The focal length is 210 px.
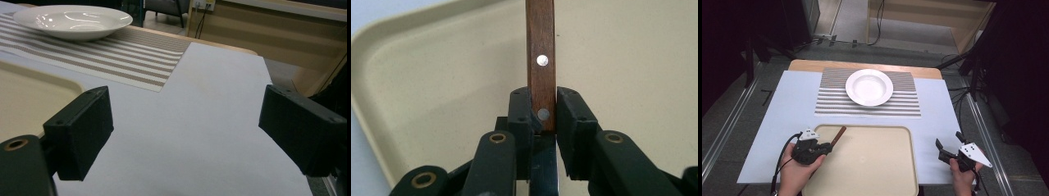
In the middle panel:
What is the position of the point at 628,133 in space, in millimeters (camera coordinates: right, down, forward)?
(79, 27, 161)

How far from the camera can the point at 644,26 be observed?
0.213 metres

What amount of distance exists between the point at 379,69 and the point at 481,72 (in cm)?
6.2

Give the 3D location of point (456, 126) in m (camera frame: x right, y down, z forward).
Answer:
(-0.042, 0.018, 0.129)

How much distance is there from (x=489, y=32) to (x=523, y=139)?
109mm

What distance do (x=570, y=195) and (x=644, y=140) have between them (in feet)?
0.253

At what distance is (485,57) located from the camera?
0.152m

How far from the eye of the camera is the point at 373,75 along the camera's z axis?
0.127 metres

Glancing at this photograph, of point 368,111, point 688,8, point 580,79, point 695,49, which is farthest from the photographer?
point 688,8

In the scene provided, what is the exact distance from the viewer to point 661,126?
0.173 metres

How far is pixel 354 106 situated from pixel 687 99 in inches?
9.78

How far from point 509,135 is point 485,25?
0.114 m

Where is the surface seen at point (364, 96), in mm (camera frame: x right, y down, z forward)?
(-90, -1, 117)

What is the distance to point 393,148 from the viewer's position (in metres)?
0.114

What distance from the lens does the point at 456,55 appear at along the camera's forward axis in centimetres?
14.6

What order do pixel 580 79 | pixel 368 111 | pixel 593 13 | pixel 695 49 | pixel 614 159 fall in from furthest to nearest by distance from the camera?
pixel 695 49
pixel 593 13
pixel 580 79
pixel 368 111
pixel 614 159

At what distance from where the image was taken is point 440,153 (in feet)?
0.397

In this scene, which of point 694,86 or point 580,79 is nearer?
point 580,79

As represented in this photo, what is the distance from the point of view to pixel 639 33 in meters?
0.206

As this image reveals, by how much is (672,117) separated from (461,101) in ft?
0.564

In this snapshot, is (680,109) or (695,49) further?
(695,49)

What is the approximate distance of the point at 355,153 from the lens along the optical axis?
11.2 centimetres

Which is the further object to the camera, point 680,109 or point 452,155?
point 680,109
